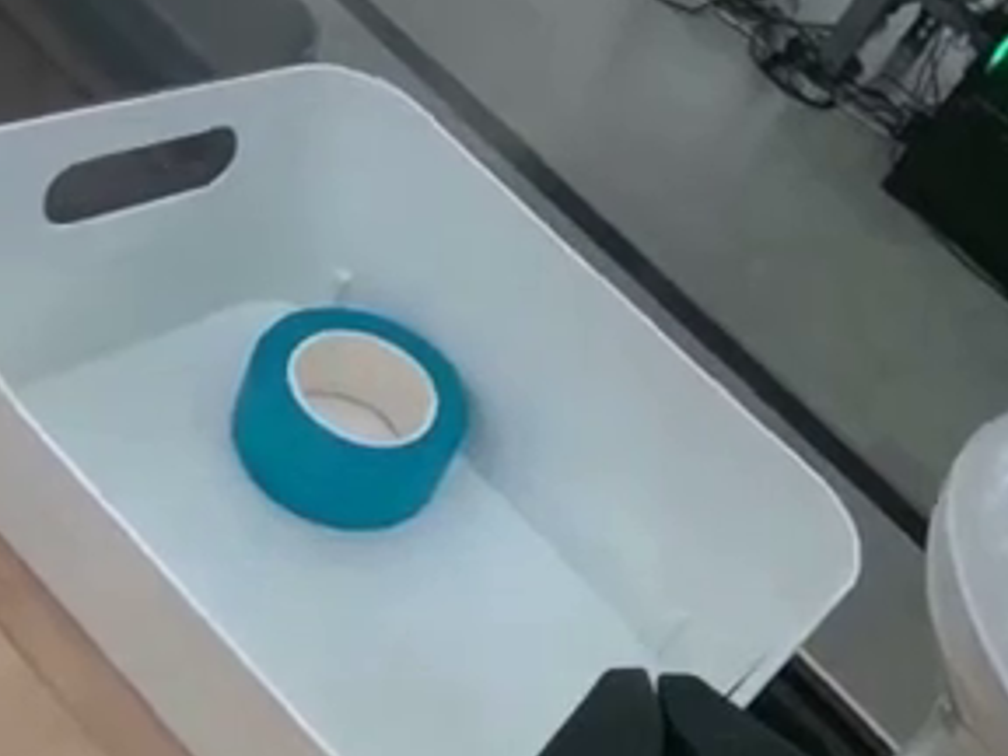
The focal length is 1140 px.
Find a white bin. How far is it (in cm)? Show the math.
Pixel: (362, 670)
Edge pixels: (97, 639), (555, 238)
Size in the image = sqrt((555 - 97)^2 + (639 - 238)^2) = 609 px
Actual size ≈ 15.1 cm
Depth = focal length * actual size / size in the image = 1140 * 15.1 / 609 = 28.3 cm
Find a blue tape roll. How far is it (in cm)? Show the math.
Pixel: (355, 477)
Edge pixels: (245, 367), (446, 468)
Size in the image = sqrt((446 - 245)^2 + (468 - 367)^2) = 225 px
Actual size ≈ 6.0 cm
Depth = focal length * actual size / size in the image = 1140 * 6.0 / 225 = 30.4 cm
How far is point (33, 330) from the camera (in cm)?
28.9
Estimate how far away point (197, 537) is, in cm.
29.7
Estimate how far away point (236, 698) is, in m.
0.226
